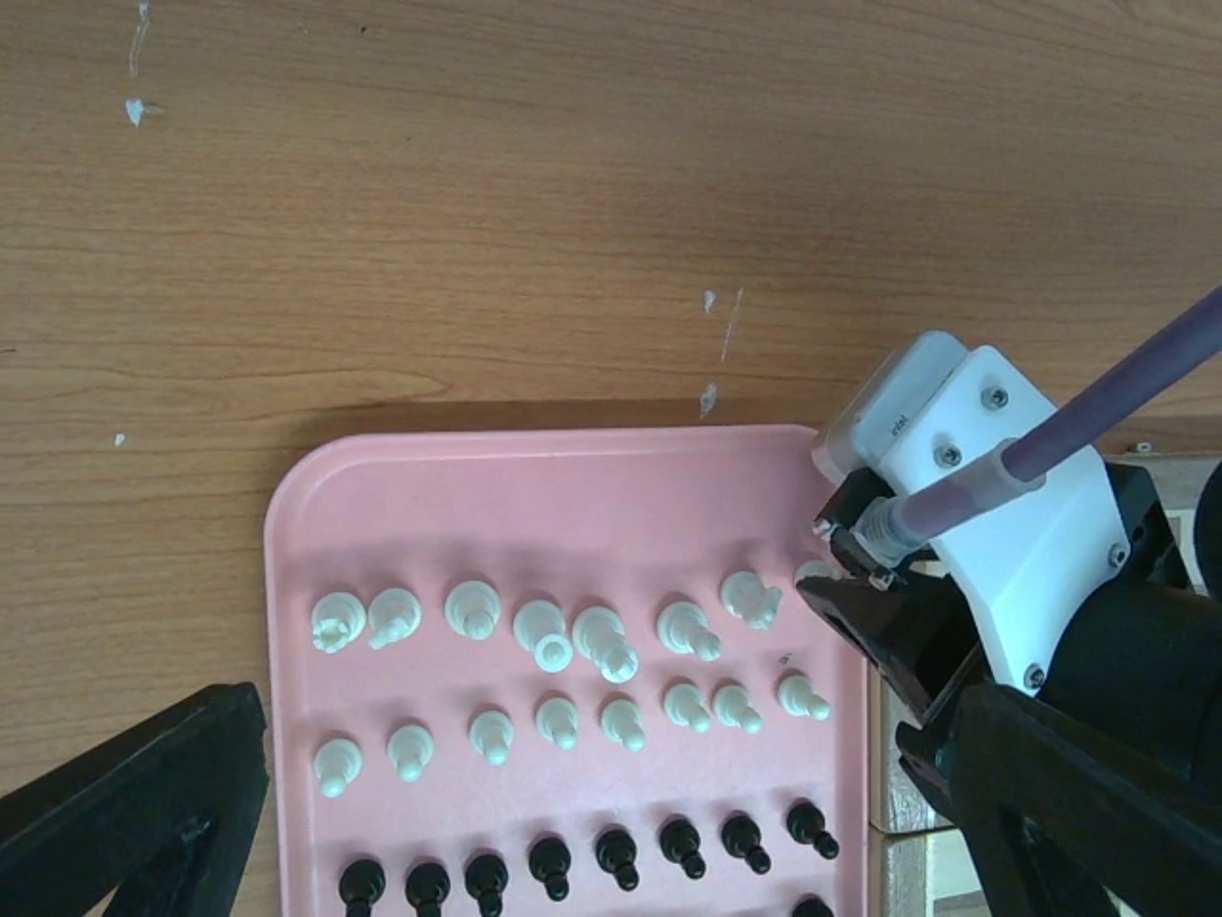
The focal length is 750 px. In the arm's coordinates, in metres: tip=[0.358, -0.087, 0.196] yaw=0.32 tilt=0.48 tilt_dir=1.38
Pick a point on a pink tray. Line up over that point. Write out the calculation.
Pink tray: at (631, 520)
Spot straight below the gripper: (485, 548)
Gap right in the picture ≈ 0.055 m
Gap up in the picture ≈ 0.009 m
Picture right, in the arm's axes = (cos(yaw), sin(yaw)) = (cos(0.32), sin(0.32)) = (0.949, 0.315)
Picture up, in the arm's axes = (-sin(yaw), cos(yaw)) = (-0.315, 0.949)
Move = gap right × picture right + gap up × picture up = 0.055 × (0.949, 0.315) + 0.009 × (-0.315, 0.949) = (0.049, 0.026) m
Goal = tip + move = (0.358, -0.087) + (0.049, 0.026) = (0.407, -0.061) m
Distance to move = √(0.049² + 0.026²) = 0.055 m
Lined up before the move (within 0.02 m)? 0.055 ≥ 0.02, so no
